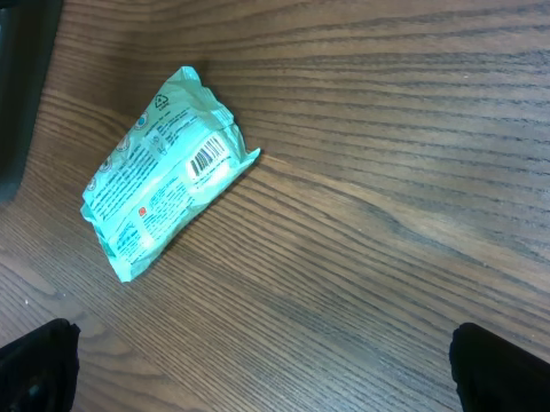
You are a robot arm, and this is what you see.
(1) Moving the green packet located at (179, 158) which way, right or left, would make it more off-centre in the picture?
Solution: left
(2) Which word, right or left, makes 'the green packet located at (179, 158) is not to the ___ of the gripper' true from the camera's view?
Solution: right
